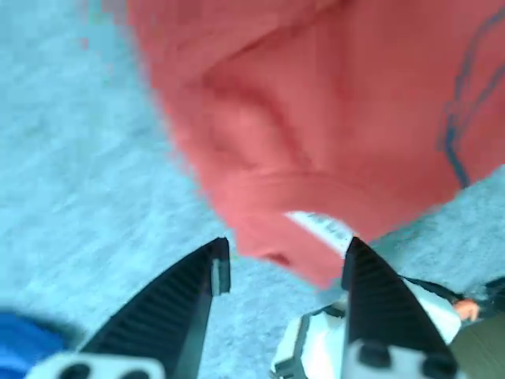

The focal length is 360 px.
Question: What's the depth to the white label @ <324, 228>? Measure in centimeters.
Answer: 17.0

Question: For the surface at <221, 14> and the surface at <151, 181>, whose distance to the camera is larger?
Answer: surface at <151, 181>

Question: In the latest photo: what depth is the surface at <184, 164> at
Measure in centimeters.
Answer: 16.1

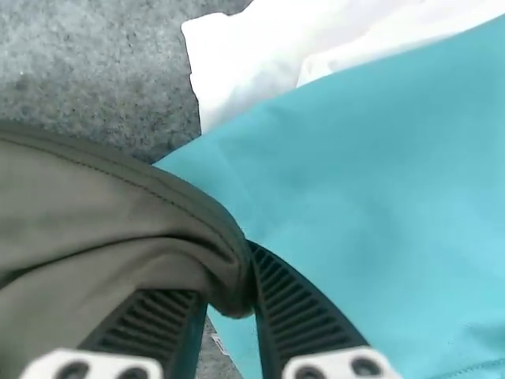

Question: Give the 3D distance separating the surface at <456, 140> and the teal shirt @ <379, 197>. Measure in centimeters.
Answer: 3.7

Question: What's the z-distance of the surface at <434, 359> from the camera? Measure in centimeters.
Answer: 17.1

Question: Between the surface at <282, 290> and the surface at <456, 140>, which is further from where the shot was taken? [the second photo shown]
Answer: surface at <456, 140>

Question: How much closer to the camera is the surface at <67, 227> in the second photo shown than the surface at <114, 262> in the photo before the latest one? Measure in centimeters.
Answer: 5.8

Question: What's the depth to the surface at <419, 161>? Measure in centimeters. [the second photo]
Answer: 14.6

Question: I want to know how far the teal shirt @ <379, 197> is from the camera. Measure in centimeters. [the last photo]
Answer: 15.1

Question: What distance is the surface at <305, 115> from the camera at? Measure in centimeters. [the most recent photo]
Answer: 14.3

